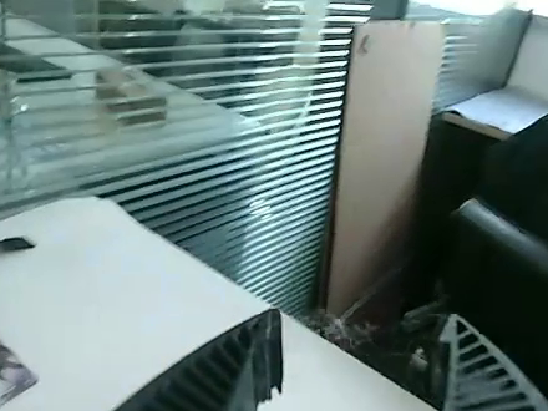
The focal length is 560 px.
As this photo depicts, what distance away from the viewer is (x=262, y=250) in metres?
1.264

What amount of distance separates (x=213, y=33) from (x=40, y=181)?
0.361 m

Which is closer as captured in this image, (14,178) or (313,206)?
(14,178)

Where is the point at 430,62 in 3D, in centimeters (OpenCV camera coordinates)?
(38.2, -34.8, 137.0)

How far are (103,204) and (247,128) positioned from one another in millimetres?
363

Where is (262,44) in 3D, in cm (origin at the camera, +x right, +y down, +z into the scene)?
(-2.0, -29.0, 103.3)

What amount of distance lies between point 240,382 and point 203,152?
93.1cm

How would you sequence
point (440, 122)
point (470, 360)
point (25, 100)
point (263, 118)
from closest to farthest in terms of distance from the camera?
point (470, 360), point (25, 100), point (263, 118), point (440, 122)

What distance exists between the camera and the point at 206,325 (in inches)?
23.89

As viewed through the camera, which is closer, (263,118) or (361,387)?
(361,387)

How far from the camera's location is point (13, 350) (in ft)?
1.773

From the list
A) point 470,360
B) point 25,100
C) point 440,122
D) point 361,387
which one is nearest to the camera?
point 470,360

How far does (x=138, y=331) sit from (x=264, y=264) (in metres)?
0.710

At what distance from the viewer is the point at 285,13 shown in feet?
3.434

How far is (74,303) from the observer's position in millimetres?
612

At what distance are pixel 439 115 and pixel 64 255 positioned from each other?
3.867 ft

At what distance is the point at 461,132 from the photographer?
1.573 m

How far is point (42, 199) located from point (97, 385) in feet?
1.247

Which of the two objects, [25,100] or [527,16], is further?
[527,16]

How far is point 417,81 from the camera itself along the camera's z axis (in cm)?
135.0

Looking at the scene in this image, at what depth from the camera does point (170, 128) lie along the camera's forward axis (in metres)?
0.948

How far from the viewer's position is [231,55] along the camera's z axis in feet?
3.245

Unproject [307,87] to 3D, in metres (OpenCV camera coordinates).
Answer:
(0.069, -0.243, 1.172)
